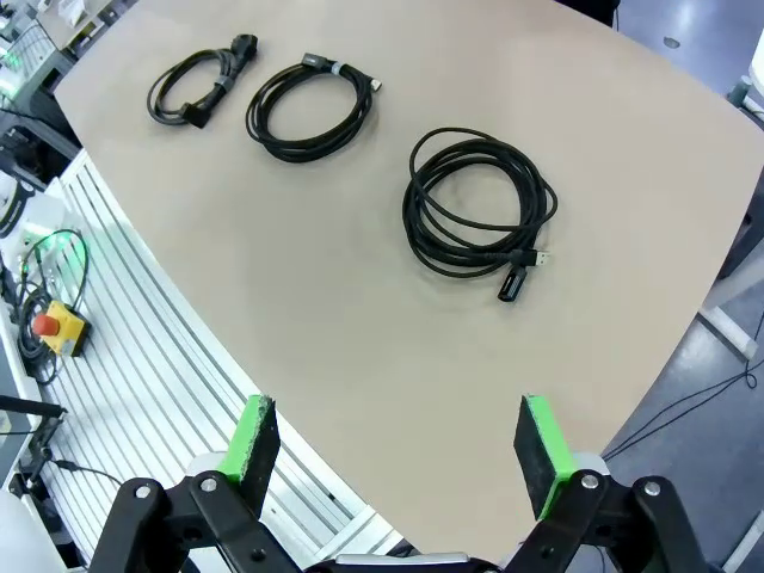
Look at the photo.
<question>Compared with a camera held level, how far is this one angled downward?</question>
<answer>about 69 degrees</answer>
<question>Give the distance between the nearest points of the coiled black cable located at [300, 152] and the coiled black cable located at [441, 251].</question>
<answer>about 68 mm</answer>
